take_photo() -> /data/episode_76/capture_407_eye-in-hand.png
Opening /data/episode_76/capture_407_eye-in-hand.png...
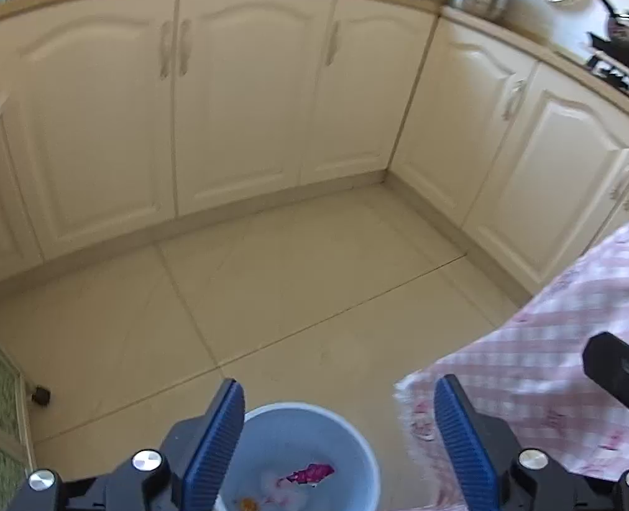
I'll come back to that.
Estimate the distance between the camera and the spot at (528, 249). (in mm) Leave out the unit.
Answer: 1102
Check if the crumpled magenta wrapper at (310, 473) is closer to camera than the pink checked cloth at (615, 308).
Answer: no
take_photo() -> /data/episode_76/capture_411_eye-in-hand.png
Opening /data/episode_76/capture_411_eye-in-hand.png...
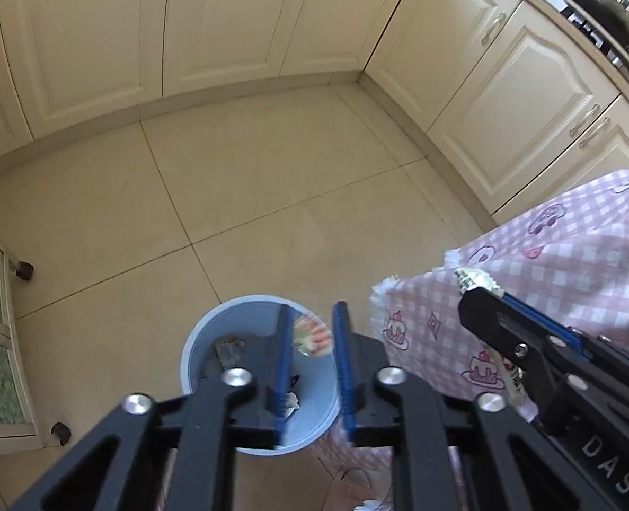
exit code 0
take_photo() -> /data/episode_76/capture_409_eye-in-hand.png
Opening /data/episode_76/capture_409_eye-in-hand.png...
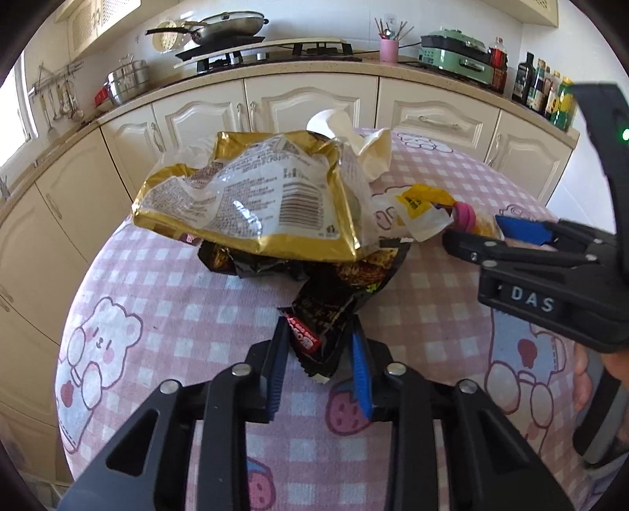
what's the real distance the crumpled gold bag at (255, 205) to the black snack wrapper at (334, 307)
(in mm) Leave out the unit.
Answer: 63
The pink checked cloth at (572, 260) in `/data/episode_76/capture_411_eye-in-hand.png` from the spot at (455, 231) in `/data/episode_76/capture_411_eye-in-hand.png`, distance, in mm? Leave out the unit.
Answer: 937
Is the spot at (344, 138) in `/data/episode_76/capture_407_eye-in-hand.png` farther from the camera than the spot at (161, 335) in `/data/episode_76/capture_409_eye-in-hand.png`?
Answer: yes
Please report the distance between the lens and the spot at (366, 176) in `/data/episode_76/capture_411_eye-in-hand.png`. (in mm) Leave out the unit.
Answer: 1078
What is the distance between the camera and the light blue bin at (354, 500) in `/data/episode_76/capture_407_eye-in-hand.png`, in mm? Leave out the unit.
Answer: 539
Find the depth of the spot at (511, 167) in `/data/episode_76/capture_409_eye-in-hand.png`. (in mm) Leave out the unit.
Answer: 618
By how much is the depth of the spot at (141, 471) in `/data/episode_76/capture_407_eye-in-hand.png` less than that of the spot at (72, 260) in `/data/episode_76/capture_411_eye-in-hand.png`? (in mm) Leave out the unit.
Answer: 584
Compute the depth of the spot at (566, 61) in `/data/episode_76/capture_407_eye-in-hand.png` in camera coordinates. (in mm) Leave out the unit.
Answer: 793
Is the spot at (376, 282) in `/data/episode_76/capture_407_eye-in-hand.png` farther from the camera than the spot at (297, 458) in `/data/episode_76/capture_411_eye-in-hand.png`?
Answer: yes
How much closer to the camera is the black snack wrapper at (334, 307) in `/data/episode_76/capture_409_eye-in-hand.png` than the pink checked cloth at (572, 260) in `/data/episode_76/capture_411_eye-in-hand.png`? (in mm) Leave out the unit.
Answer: 97
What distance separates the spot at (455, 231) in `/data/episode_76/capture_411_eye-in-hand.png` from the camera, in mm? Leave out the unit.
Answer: 1102
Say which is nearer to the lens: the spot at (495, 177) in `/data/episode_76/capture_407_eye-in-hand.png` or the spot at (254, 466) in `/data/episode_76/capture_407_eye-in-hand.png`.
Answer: spot at (254, 466) in `/data/episode_76/capture_407_eye-in-hand.png`
